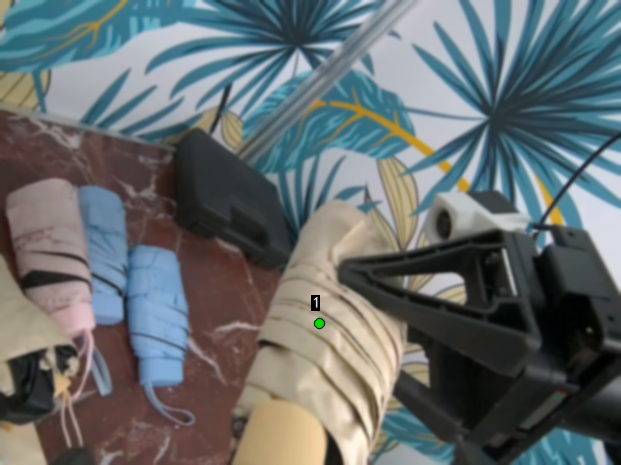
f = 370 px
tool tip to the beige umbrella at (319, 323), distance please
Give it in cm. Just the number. 7
